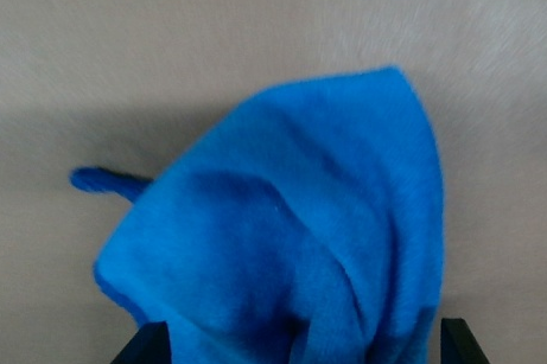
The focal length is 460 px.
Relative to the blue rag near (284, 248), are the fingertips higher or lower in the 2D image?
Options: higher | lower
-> lower
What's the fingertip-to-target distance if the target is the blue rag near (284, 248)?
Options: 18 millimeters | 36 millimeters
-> 36 millimeters
